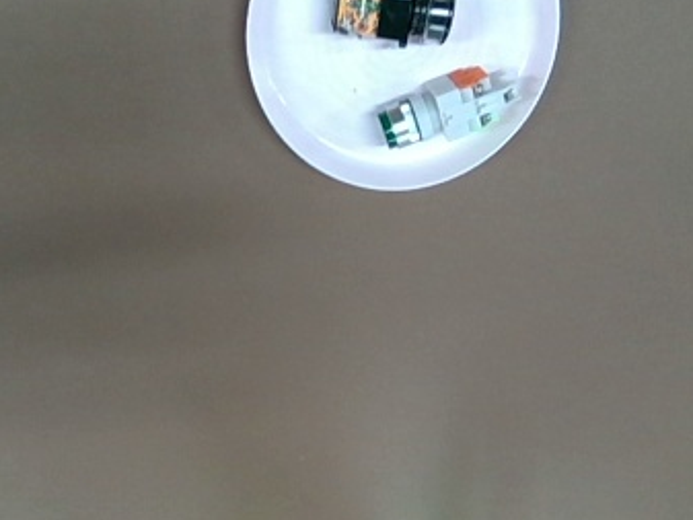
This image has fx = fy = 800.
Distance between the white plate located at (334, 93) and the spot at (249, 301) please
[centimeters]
Estimated: 15.4 cm.
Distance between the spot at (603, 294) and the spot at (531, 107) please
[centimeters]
Estimated: 16.0 cm.
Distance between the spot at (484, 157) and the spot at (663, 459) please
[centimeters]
Estimated: 31.9 cm.
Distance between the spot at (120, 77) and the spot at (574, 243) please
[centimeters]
Estimated: 32.1 cm.
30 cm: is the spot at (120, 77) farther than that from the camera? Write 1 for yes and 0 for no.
1
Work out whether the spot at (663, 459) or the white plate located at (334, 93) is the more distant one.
My answer is the spot at (663, 459).
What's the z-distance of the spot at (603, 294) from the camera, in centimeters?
About 58.1 cm from the camera.
